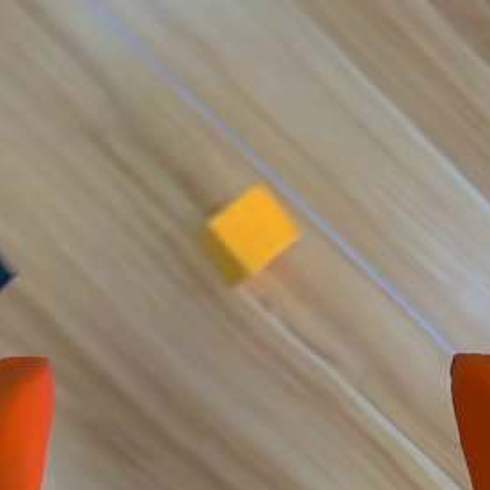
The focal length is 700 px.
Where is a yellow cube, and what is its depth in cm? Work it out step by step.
Position in the image: (251, 229)
Opposite edges: (213, 260), (283, 208)
Apparent size = sqrt((283 - 213)**2 + (260 - 208)**2) = 87 px
Actual size ~ 5.0 cm
Depth = focal length * actual size / apparent size = 700 * 5.0 / 87 = 40.2 cm
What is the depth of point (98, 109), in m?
0.416
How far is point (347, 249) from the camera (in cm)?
44.6
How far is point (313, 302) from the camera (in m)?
0.435
